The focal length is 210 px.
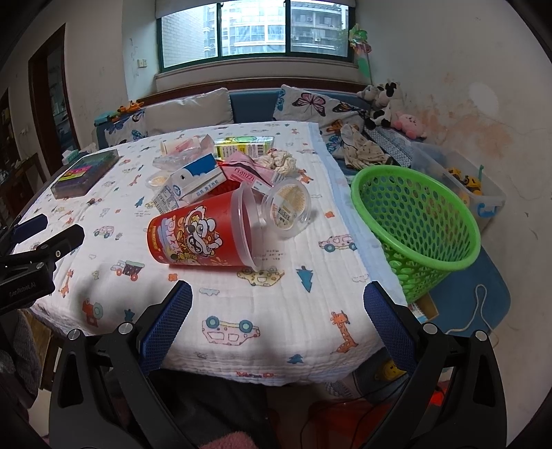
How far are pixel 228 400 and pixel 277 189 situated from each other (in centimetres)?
28.5

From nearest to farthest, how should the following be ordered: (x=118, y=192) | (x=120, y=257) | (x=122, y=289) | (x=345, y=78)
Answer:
(x=122, y=289) < (x=120, y=257) < (x=118, y=192) < (x=345, y=78)

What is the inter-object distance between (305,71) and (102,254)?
2.117 metres

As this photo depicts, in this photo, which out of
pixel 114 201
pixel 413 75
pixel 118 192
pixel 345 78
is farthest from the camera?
pixel 345 78

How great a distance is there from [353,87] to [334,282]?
5.841ft

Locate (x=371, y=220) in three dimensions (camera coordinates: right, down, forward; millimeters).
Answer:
(128, -4, 271)

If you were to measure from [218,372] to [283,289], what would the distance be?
122 millimetres

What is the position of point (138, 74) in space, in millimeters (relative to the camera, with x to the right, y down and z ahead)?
(-1239, -1321, 1232)

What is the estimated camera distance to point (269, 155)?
1.128ft

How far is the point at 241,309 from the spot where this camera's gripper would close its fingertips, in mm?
84

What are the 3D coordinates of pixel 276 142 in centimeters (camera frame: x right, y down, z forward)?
(-0.3, -20.3, 51.4)

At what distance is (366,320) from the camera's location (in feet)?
0.580

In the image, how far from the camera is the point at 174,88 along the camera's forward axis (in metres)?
1.408

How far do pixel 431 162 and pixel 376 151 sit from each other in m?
0.456

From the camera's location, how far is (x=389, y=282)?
0.203 metres

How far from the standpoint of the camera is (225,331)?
0.173 meters

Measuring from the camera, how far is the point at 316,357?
170mm

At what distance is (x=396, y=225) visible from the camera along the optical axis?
1.530 feet

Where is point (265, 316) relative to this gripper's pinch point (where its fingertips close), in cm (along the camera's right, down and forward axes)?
(-1.3, 5.1, 5.6)

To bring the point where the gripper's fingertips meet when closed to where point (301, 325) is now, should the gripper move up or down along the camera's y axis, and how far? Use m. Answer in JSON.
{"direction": "down", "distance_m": 0.058}

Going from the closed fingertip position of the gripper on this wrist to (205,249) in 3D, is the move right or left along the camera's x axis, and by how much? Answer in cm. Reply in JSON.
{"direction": "left", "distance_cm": 6.7}

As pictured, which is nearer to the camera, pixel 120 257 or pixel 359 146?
pixel 120 257

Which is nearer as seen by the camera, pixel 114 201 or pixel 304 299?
pixel 304 299

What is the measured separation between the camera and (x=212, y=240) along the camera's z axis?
181 mm

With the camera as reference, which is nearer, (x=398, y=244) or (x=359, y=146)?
(x=398, y=244)

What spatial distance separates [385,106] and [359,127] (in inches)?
9.52

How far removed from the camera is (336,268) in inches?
8.87
